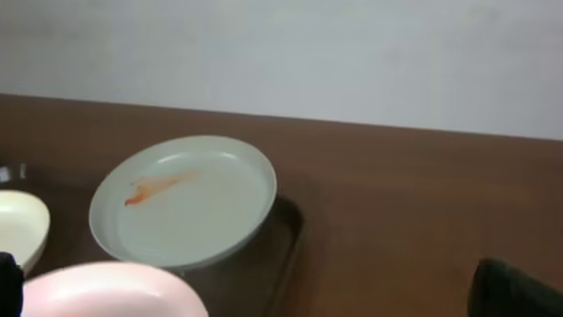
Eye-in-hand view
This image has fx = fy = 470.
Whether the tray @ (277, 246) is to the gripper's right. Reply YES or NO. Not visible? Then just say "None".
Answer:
YES.
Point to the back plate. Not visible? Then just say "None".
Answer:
(185, 200)
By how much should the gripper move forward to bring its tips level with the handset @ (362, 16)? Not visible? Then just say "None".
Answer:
None
